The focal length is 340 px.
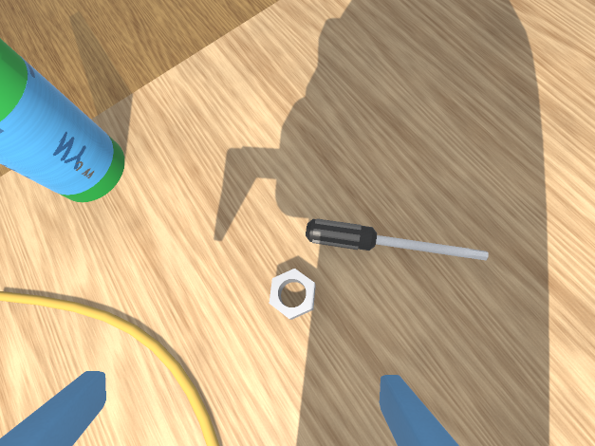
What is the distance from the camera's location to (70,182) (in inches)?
8.70

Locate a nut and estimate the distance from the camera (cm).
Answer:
[280,286], 20.5 cm

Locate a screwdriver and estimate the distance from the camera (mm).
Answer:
(369, 238), 206 mm

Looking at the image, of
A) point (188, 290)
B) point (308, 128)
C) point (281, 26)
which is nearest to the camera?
point (188, 290)

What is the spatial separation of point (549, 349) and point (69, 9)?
1941mm

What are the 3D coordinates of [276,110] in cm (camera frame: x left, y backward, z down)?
(1.6, -25.8, -8.5)

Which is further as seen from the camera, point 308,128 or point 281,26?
point 281,26

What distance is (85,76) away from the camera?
4.285 feet

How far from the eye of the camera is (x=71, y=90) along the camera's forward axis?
50.82 inches

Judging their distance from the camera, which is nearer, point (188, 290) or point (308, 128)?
point (188, 290)

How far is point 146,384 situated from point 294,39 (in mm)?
273

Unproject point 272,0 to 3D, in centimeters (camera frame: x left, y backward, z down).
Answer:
(9.8, -133.2, -86.9)

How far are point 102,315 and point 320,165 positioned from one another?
0.574ft

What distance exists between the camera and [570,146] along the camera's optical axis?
8.99 inches

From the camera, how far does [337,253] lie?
0.722 feet

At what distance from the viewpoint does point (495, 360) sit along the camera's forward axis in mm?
194

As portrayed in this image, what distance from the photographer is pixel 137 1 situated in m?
1.41

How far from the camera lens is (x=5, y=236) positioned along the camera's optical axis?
0.25 m

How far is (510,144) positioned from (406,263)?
107mm
